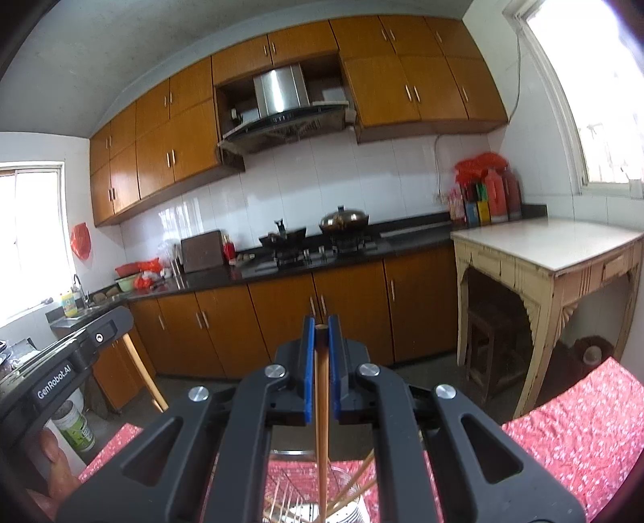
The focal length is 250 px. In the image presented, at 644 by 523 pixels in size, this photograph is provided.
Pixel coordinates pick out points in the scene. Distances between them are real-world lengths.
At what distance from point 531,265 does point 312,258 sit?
1.08 m

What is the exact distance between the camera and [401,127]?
4.432ft

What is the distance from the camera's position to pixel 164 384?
1.50 m

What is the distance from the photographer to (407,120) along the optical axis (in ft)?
4.07

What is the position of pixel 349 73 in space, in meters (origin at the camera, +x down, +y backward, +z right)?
(-1.175, -1.203, 0.178)

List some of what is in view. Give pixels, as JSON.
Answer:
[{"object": "holder", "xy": [354, 511]}, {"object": "lighter wooden chopstick", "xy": [321, 402]}]

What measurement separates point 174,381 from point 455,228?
2335mm

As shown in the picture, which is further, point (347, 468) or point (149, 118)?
point (149, 118)

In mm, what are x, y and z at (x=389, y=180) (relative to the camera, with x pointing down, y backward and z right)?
(-593, -1680, 497)

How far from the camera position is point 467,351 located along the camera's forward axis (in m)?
1.20

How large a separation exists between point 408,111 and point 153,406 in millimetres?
2543

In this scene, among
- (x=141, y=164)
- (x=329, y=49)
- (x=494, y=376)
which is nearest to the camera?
(x=494, y=376)

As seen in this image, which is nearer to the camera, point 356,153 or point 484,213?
point 484,213

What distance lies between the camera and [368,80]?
1.20 meters

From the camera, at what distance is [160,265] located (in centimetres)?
189.2

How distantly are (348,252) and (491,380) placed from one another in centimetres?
101.9

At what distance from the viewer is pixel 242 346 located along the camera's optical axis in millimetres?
1428

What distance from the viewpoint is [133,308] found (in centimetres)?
148.0
